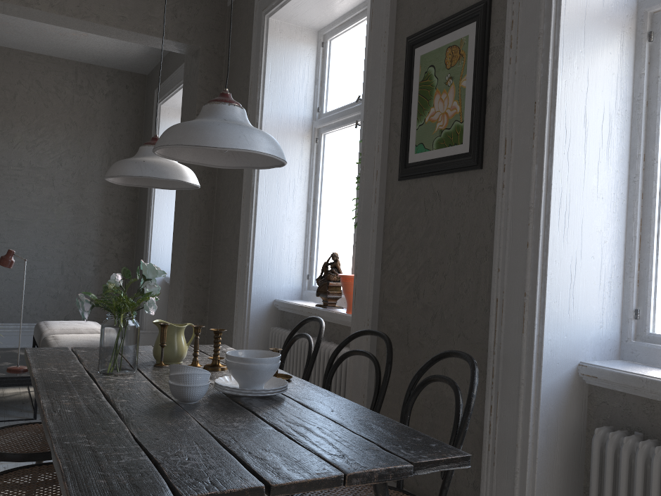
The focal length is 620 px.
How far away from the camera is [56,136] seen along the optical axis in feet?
23.6

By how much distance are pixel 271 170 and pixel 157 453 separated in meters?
2.93

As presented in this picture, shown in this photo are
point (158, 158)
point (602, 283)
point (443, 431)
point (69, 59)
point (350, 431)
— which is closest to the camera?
point (350, 431)

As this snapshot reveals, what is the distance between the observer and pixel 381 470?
1372 mm

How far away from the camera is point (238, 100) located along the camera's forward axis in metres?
4.60

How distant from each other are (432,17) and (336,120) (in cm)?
155

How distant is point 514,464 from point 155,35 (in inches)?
159

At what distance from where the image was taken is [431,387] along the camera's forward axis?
2373 mm

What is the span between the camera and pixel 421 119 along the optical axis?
2532 mm

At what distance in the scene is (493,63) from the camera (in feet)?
7.14

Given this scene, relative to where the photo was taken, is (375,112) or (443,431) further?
(375,112)

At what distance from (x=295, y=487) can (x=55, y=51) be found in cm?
697

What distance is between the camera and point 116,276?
7.71 ft

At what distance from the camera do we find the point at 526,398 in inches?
75.3

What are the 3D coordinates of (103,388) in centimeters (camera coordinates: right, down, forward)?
(-73, 45, 204)

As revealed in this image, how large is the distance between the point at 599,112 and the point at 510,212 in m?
0.44

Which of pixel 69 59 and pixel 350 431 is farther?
pixel 69 59

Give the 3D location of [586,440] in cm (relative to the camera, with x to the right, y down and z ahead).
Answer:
(83, 62, 198)

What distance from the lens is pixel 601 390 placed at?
1.95 metres

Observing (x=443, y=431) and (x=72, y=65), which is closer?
(x=443, y=431)

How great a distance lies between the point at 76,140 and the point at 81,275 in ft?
5.11

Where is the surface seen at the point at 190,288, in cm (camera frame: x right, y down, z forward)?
(-108, 31, 485)

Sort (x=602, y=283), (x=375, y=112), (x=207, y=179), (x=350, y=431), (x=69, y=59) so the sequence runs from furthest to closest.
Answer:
(x=69, y=59)
(x=207, y=179)
(x=375, y=112)
(x=602, y=283)
(x=350, y=431)
